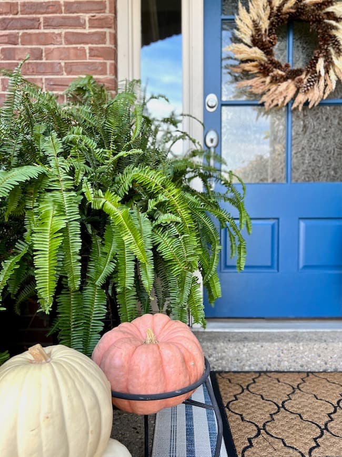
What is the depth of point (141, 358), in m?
0.875
